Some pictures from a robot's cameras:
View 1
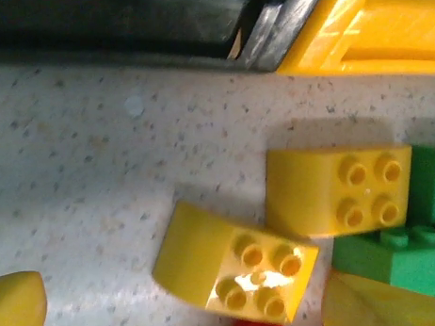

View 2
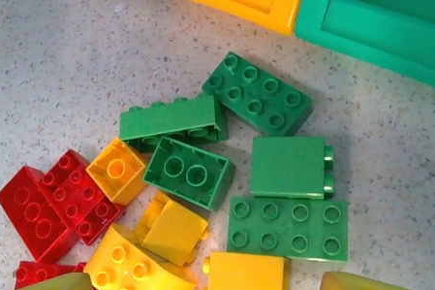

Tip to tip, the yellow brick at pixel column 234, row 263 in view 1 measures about 5.8 cm.
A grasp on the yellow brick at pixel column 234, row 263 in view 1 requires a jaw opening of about 3.2 cm.
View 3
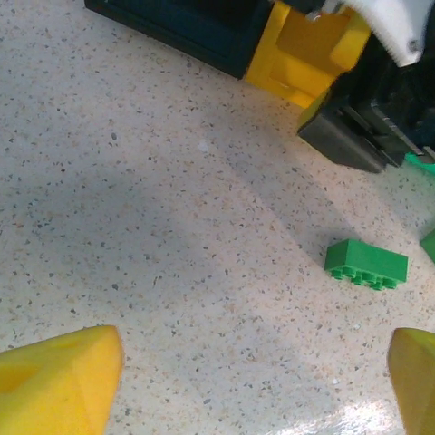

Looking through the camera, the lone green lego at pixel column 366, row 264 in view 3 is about 23.9 cm away.
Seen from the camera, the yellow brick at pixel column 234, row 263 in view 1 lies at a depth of 12.6 cm.
